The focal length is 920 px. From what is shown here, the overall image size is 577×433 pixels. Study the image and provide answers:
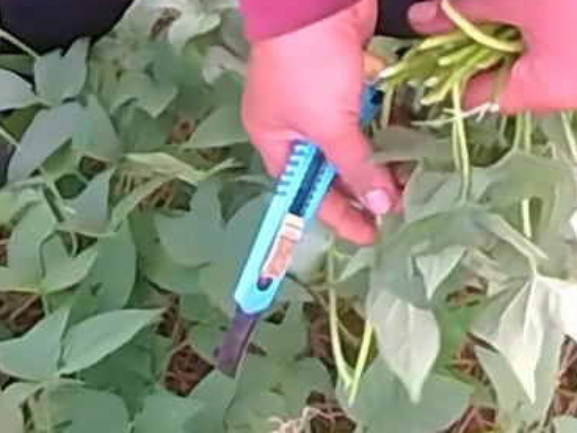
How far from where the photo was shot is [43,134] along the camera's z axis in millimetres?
821

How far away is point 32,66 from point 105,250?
21.9 centimetres

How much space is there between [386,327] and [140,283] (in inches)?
13.04

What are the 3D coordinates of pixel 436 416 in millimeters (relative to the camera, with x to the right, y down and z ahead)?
(129, 175, 808)

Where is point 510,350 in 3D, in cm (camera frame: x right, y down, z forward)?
(11.6, 7.1, 48.9)

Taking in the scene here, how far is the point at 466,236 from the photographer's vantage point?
0.443 meters

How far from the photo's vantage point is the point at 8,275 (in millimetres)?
733

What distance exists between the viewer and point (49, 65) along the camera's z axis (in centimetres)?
83.3

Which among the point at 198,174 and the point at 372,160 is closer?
the point at 372,160

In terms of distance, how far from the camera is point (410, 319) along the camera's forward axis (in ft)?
1.588

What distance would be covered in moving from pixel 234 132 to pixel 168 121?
71 mm

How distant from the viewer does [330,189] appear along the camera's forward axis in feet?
1.624

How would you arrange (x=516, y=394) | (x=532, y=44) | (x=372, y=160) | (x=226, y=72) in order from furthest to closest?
1. (x=226, y=72)
2. (x=516, y=394)
3. (x=372, y=160)
4. (x=532, y=44)

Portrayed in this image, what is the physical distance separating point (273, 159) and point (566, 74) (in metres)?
0.148

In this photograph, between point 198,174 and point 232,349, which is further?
point 198,174

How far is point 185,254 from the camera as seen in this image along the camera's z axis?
30.37 inches

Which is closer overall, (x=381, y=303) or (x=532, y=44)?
(x=532, y=44)

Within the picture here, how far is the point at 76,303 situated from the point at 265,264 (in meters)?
0.299

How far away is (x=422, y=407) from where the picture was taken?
0.807m

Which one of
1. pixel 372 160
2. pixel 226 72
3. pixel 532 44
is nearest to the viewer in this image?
pixel 532 44

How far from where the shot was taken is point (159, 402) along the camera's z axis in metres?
0.719

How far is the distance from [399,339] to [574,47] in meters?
0.166

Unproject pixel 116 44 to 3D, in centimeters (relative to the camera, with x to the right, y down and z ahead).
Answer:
(-16.6, -16.6, 88.4)
